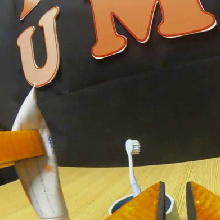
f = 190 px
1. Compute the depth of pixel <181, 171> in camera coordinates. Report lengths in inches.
15.6
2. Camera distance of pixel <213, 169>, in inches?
13.2
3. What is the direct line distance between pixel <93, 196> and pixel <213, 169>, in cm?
28.4
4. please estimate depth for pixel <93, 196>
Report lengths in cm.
37.1
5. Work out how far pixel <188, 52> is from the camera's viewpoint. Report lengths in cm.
38.7
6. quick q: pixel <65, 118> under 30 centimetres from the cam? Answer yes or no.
no
